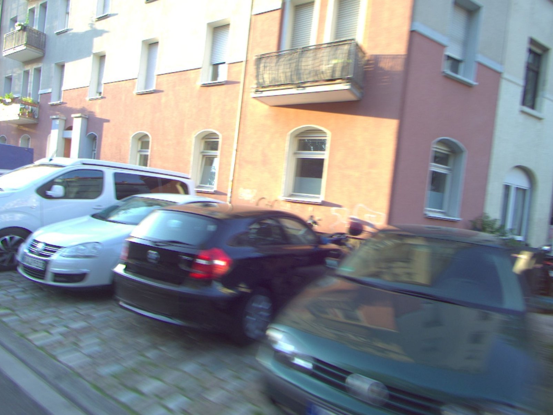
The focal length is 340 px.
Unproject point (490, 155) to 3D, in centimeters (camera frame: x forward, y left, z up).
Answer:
(951, -608, 141)

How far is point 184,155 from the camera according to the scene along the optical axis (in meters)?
12.3

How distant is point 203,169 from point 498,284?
10932mm

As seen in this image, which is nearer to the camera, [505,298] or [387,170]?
[505,298]

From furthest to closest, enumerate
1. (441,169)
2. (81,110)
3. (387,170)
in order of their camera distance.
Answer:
(81,110) > (441,169) > (387,170)

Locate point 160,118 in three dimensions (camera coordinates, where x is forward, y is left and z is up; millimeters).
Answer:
(13153, 4393, 3223)

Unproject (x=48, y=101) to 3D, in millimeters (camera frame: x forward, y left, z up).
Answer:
(18378, 11882, 5294)

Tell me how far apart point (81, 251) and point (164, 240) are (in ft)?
5.48

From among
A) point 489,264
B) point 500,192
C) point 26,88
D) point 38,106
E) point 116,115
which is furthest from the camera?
point 26,88

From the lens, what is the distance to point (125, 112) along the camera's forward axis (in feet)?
47.3

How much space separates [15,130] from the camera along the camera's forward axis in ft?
67.5

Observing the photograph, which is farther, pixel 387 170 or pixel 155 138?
pixel 155 138

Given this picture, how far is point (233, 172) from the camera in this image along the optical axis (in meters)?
10.8

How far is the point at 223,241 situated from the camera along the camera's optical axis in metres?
3.42

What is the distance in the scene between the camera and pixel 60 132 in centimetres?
1714

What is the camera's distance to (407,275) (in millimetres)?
3159

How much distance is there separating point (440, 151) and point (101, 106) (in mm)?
13981

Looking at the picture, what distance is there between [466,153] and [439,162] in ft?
4.33

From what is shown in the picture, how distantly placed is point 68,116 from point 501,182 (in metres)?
18.6

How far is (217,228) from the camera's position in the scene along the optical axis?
11.0ft

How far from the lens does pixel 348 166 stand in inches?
340

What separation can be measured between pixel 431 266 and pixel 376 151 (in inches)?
228

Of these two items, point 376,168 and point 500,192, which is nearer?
point 376,168
